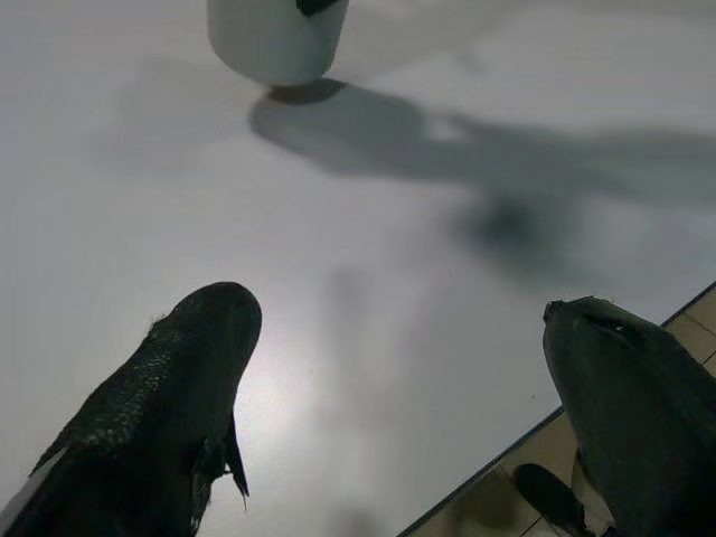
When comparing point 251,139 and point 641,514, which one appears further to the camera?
point 251,139

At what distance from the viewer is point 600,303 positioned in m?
0.089

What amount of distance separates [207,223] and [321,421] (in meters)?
0.124

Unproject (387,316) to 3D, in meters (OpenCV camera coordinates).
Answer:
(0.014, 0.021, 0.217)

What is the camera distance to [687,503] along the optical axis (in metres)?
0.062

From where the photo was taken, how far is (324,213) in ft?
0.817

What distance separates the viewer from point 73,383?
0.648 feet

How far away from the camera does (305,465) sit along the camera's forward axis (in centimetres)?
18.2

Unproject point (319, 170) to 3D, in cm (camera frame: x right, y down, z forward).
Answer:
(-2.3, -5.9, 26.7)

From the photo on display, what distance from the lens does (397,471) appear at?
0.182 metres

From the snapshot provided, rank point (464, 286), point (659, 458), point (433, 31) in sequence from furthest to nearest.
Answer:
1. point (433, 31)
2. point (464, 286)
3. point (659, 458)

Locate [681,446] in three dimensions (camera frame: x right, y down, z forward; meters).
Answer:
(0.045, 0.024, 0.063)

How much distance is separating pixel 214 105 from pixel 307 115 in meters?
0.063

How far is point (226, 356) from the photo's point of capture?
0.082 m

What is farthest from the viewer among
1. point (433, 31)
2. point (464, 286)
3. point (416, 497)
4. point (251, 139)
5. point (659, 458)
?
point (433, 31)

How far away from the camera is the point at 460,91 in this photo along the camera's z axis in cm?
30.5

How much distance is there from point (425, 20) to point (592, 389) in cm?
34.6

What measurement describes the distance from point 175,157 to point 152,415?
0.811 ft

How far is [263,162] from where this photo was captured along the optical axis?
0.888 feet

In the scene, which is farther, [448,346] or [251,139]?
[251,139]

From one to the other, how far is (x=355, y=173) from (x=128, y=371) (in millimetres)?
214

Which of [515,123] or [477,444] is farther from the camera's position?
[515,123]

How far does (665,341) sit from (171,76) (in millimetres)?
338
